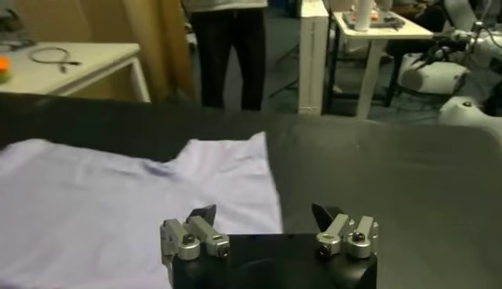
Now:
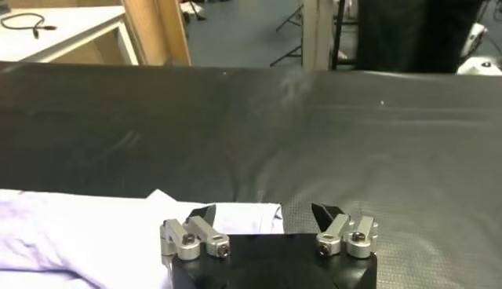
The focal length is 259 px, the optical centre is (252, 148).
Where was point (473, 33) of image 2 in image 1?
[457, 73]
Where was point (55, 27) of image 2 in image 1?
[80, 63]
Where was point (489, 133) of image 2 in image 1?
[441, 174]
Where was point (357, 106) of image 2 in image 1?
[337, 147]
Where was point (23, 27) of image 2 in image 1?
[50, 61]
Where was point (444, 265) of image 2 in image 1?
[392, 278]
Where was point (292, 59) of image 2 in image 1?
[290, 91]
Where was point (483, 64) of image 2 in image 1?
[464, 104]
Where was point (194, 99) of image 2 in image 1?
[201, 136]
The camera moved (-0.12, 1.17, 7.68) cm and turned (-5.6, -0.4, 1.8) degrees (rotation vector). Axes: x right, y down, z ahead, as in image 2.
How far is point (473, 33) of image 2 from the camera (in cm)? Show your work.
In image 1: (457, 73)
Lens distortion: small
With the camera's turn undone = (457, 73) rotated by (5.6, 0.4, -1.8) degrees = (464, 37)
Shift in x = 464 − 473 = -9 px, too small to triangulate
Depth ≈ 207.9 cm
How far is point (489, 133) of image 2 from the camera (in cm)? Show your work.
In image 1: (441, 174)
Lens distortion: small
With the camera's turn undone = (441, 174) rotated by (5.6, 0.4, -1.8) degrees = (443, 143)
Shift in x = 443 − 489 = -46 px
Pixels from centre = 443 − 252 = 191 px
Depth = (focal length × move right − pixels from centre × move ahead) ÷ shift = (259 × (-0.12) − 191 × 7.68) ÷ (-46) = (-31.08 − 1466.88) ÷ (-46) = -1497.96 ÷ (-46) = 32.6 cm
